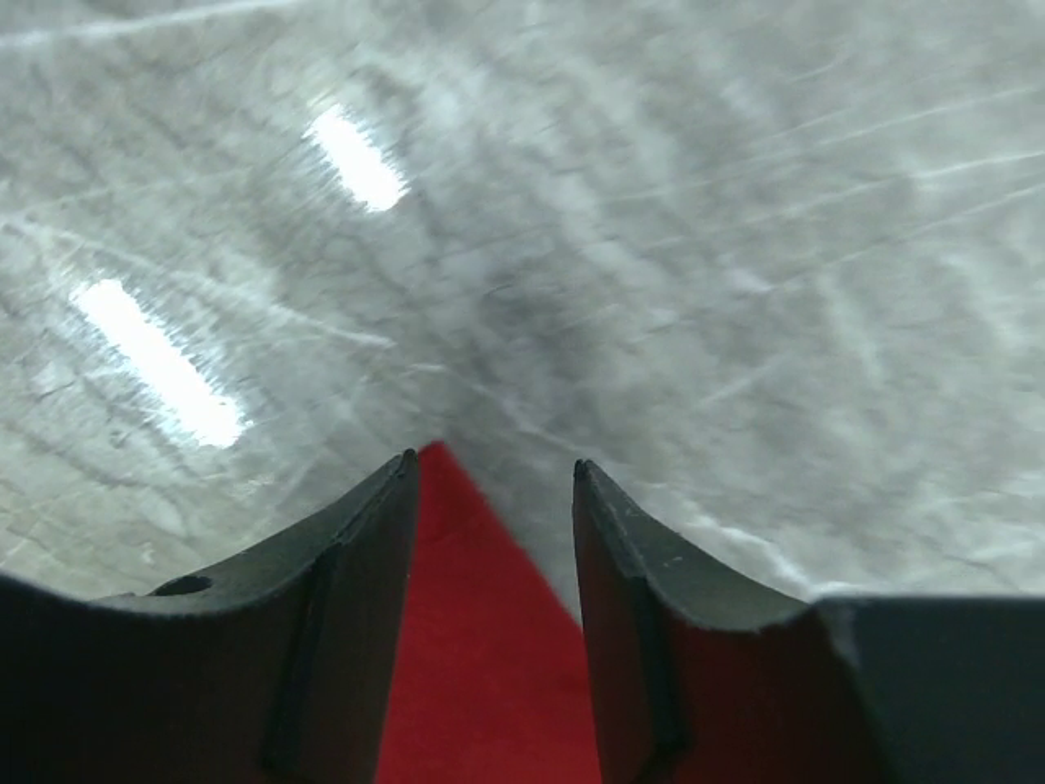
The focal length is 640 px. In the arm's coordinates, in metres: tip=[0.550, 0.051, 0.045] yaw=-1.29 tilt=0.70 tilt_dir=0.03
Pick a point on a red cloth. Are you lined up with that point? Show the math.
Red cloth: pixel (492, 706)
Spot straight below the gripper: (478, 438)
Error right in the picture ~ 0.003 m
Error up in the picture ~ -0.085 m
Picture right, in the arm's axes = (cos(yaw), sin(yaw)) = (cos(-1.29), sin(-1.29)) = (0.277, -0.961)
Picture up, in the arm's axes = (-sin(yaw), cos(yaw)) = (0.961, 0.277)
Move = error right * picture right + error up * picture up = 0.003 * (0.277, -0.961) + (-0.085) * (0.961, 0.277) = (-0.081, -0.026) m
Target = tip + move = (0.550, 0.051) + (-0.081, -0.026) = (0.469, 0.025) m
Length of the move = sqrt((-0.081)**2 + (-0.026)**2) = 0.085 m
Lined up (within 0.02 m)? 0.085 >= 0.02, so no
